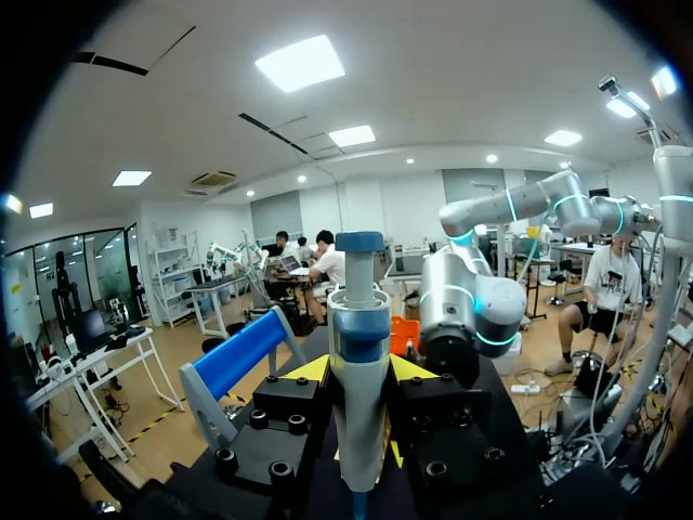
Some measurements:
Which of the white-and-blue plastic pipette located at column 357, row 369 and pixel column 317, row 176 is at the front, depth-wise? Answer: the white-and-blue plastic pipette located at column 357, row 369
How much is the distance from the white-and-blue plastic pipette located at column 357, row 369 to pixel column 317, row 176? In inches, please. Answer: Somewhere around 203.3 in.
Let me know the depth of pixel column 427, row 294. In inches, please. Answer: That's 14.7 in.
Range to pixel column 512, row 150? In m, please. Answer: I'd say 3.181 m.
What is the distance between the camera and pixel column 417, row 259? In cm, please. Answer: It's roughly 279.8 cm from the lens.
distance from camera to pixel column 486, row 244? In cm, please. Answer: About 382.3 cm.
